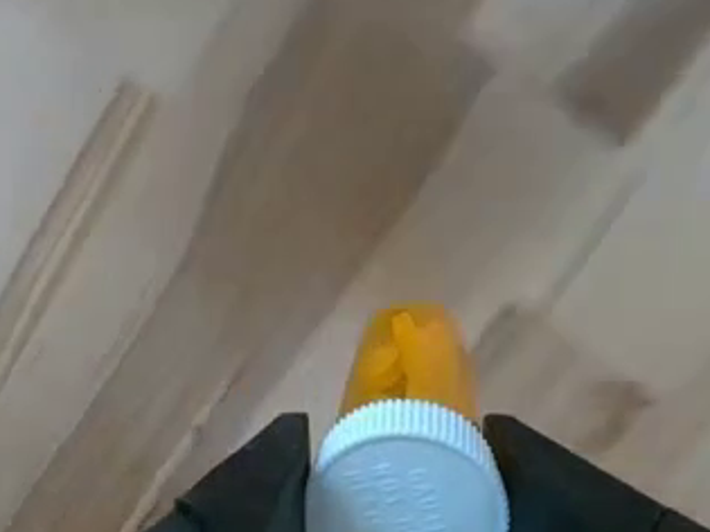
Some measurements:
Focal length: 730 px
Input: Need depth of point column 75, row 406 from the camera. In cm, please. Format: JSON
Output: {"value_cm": 17.6}
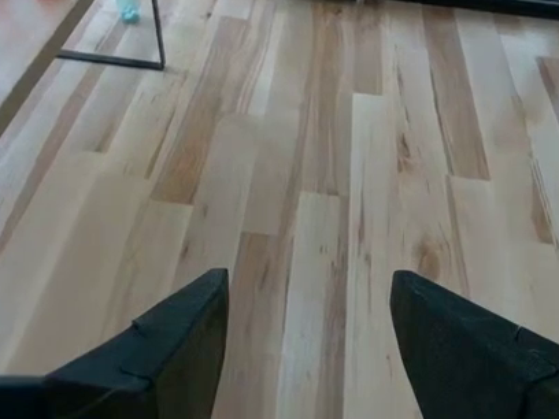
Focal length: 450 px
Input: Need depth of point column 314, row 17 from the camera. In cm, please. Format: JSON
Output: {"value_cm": 55.7}
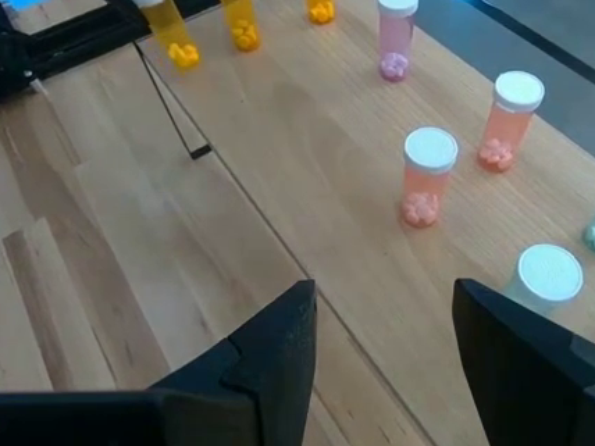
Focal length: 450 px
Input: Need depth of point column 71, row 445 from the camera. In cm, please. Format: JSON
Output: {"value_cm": 3.8}
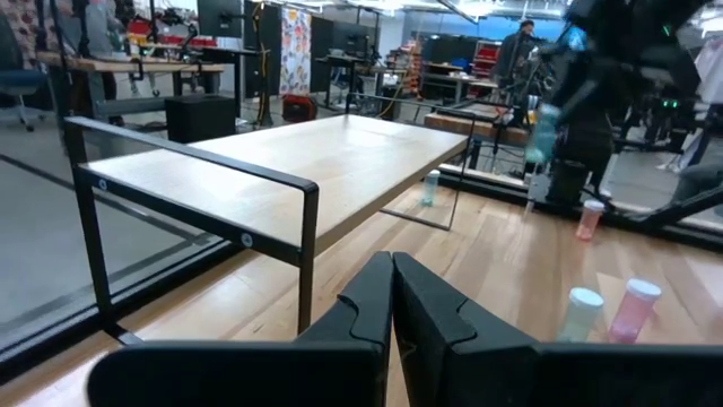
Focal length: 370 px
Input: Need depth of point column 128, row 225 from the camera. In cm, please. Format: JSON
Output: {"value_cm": 209.4}
